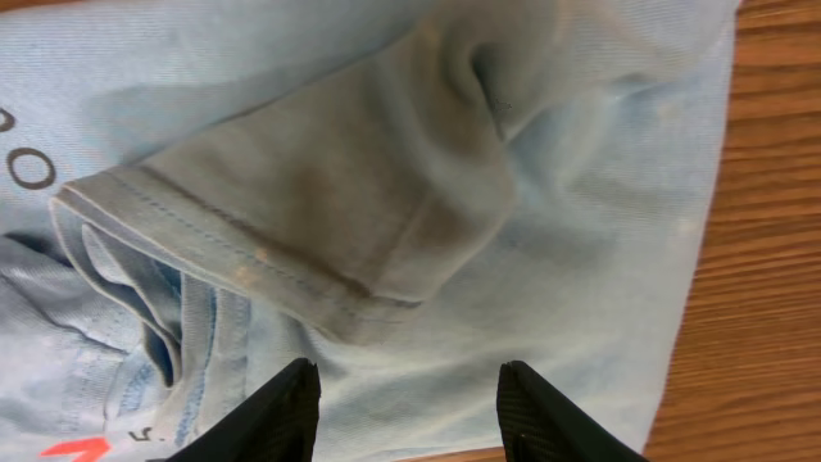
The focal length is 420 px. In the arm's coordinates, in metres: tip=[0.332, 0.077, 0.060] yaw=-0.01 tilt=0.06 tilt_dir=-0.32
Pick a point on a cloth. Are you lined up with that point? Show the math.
Cloth: at (426, 223)
Spot straight below the gripper: (398, 254)
Offset right in the picture ≈ 0.010 m
Offset up in the picture ≈ 0.011 m
Picture right, in the arm's axes = (cos(yaw), sin(yaw)) = (cos(-0.01), sin(-0.01)) = (1.000, -0.010)
Picture up, in the arm's axes = (-sin(yaw), cos(yaw)) = (0.010, 1.000)
Move = offset right · picture right + offset up · picture up = 0.010 · (1.000, -0.010) + 0.011 · (0.010, 1.000) = (0.010, 0.011) m
Target = tip + move = (0.332, 0.077) + (0.010, 0.011) = (0.342, 0.088) m
Distance to move = √(0.010² + 0.011²) = 0.015 m
Lined up (within 0.02 m)? 0.015 < 0.02, so yes
